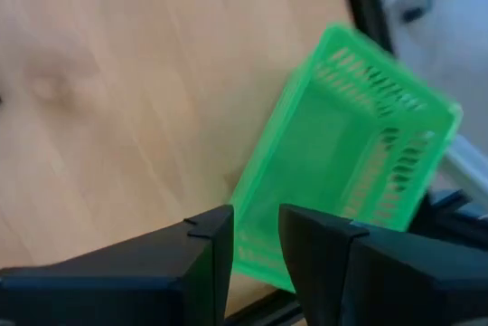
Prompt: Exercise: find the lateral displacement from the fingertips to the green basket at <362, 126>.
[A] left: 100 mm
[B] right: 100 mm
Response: B

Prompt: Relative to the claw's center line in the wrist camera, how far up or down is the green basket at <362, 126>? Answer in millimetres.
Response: Up: 5 mm

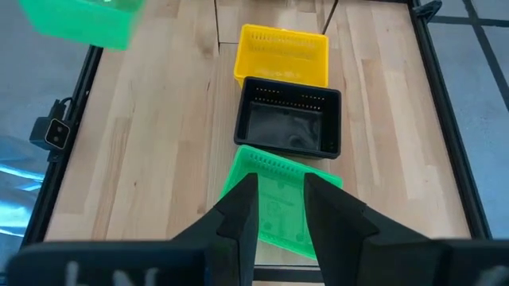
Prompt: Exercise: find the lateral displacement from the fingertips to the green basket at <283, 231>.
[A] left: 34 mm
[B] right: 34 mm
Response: B

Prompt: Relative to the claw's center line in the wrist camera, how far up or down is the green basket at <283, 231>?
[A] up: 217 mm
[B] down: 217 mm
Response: B

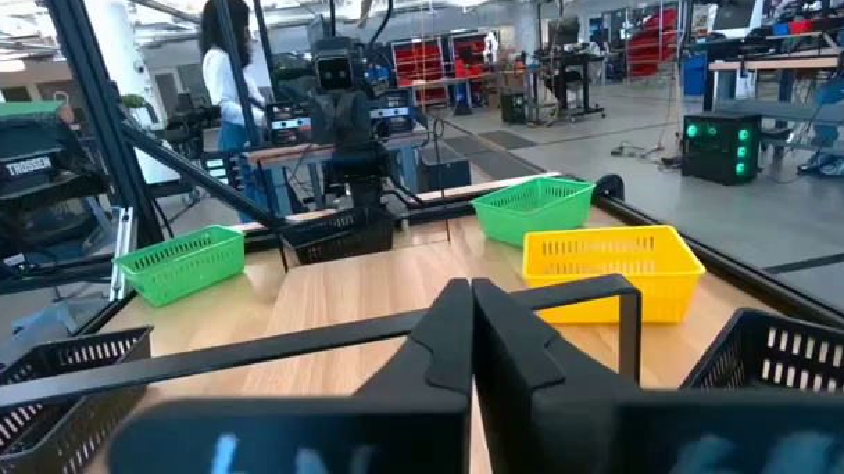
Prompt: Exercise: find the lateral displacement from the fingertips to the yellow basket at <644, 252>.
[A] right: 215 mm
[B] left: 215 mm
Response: A

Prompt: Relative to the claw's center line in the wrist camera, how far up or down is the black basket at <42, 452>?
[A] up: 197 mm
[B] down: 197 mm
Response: B

